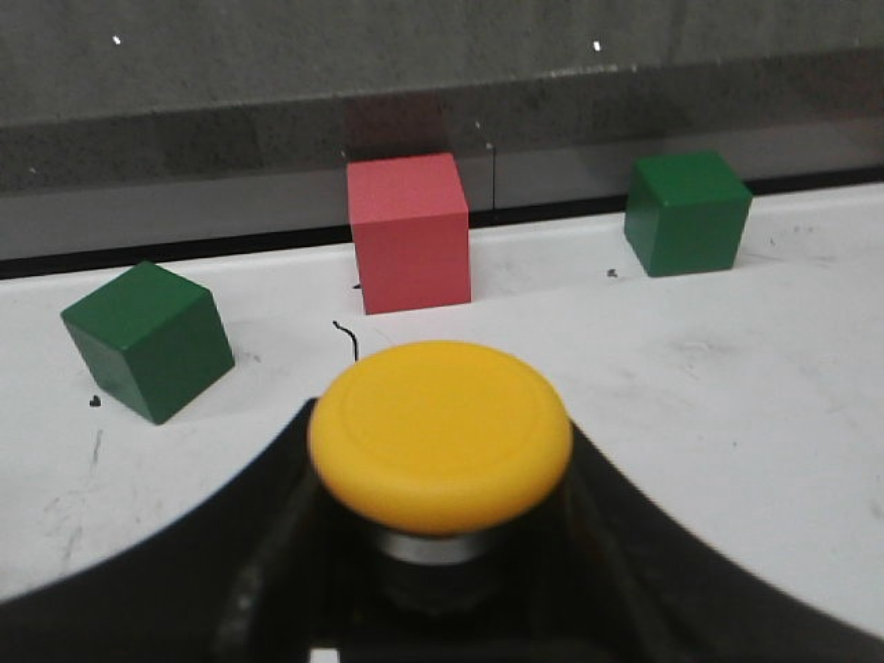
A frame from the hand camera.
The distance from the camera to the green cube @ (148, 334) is 29.5 centimetres.
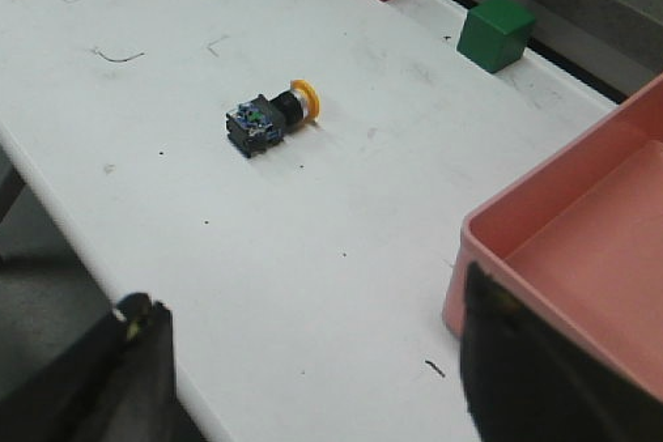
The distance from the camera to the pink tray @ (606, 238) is 50.4 centimetres.
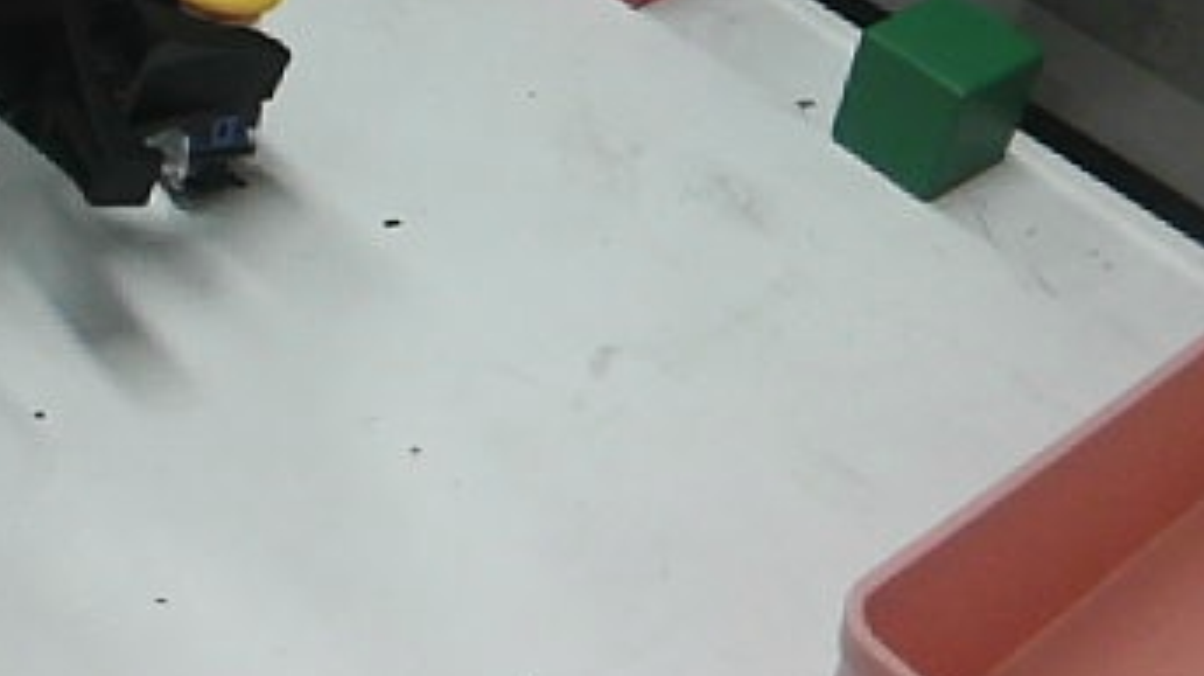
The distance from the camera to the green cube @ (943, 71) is 61.1 centimetres.
